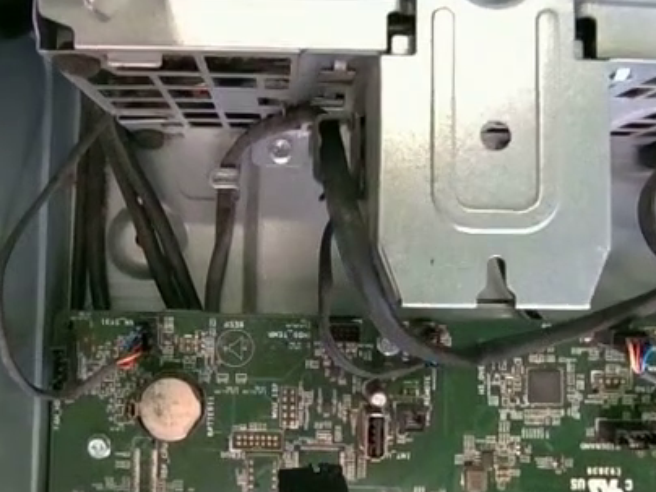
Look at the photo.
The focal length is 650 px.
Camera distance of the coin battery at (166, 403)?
204 millimetres
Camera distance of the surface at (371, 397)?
204 millimetres
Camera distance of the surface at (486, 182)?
135 millimetres
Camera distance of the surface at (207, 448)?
210 millimetres
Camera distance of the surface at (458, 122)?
135 millimetres
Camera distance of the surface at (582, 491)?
220 millimetres
